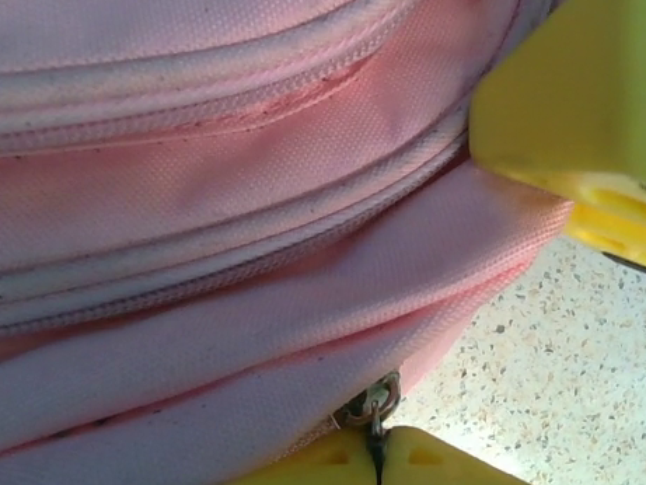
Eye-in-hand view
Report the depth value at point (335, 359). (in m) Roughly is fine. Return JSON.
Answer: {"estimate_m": 0.08}
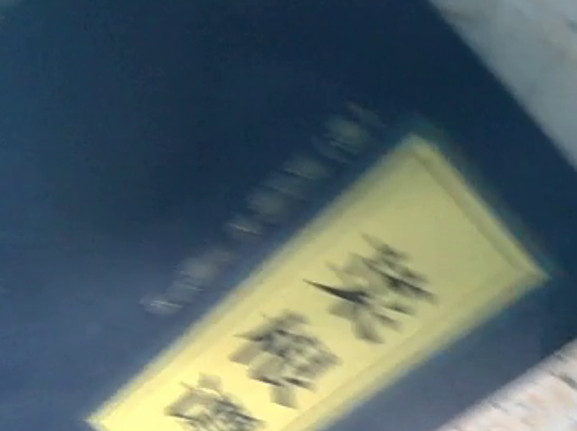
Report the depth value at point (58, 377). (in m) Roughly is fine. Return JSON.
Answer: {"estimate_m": 0.14}
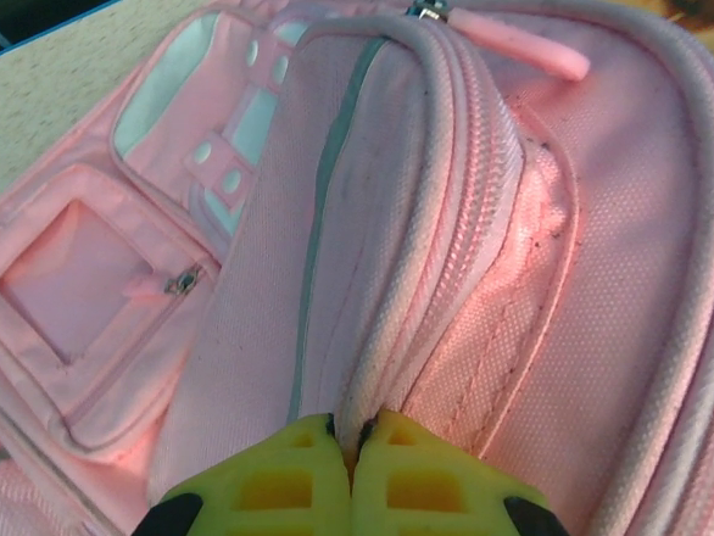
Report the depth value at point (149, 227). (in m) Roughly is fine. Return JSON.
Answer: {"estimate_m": 0.28}
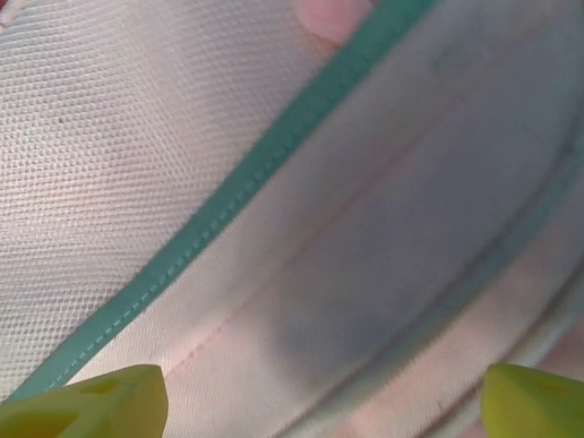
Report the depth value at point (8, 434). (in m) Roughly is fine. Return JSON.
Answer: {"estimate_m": 0.07}
